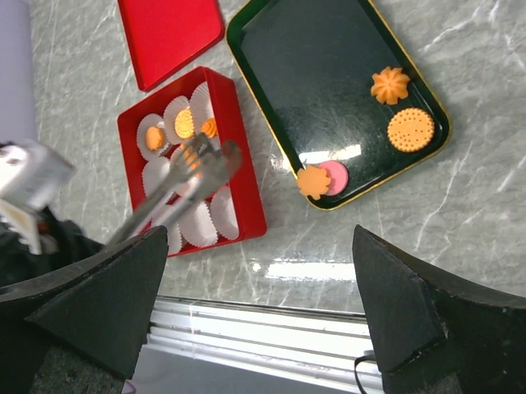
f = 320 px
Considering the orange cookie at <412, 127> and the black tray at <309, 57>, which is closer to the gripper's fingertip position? the orange cookie
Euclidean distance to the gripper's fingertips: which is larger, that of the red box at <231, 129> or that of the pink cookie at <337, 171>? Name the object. the red box
